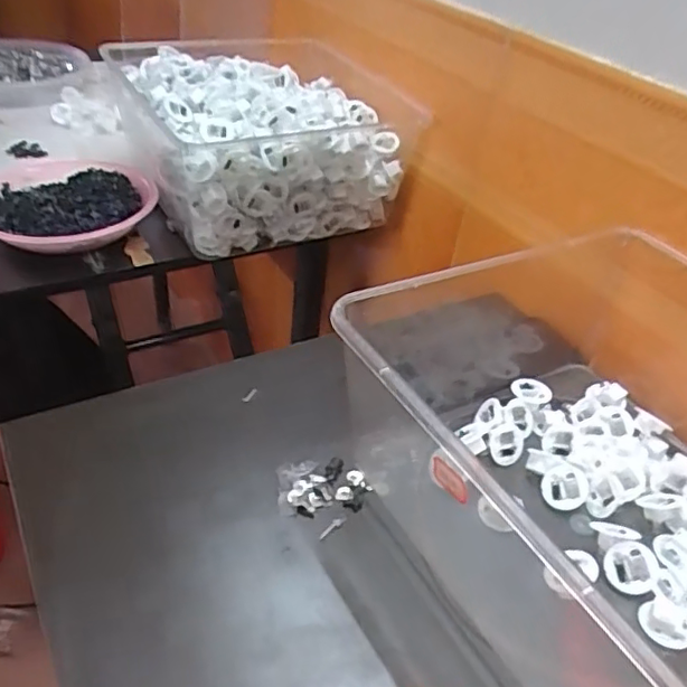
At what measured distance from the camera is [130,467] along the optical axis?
1.573 feet

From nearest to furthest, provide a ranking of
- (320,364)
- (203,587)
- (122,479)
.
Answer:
(203,587), (122,479), (320,364)

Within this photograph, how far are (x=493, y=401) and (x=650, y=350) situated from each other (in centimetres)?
18.0

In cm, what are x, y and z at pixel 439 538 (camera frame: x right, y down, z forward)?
(6.9, 14.1, 47.1)

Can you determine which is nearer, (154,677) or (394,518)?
(154,677)

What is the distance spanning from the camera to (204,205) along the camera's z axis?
0.67 m

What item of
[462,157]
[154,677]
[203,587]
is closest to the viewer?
[154,677]

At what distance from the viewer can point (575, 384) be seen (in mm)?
584

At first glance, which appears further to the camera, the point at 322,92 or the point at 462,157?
the point at 322,92

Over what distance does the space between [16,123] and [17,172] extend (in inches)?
6.70

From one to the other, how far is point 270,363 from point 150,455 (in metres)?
0.14

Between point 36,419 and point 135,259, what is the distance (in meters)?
0.26

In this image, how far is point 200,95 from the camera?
71.0 centimetres

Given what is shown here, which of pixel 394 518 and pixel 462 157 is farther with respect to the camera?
pixel 462 157

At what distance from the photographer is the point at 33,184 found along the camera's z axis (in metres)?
0.77

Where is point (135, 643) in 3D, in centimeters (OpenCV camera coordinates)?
(-12.2, 17.7, 38.4)

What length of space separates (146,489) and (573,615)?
301 mm

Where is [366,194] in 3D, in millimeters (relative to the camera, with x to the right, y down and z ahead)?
(27, -176, 767)

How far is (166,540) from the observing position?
44.2 cm

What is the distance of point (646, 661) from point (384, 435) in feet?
0.93

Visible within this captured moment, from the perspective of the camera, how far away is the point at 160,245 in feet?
2.44

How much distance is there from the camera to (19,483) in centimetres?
45.4

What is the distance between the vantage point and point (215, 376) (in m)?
0.57
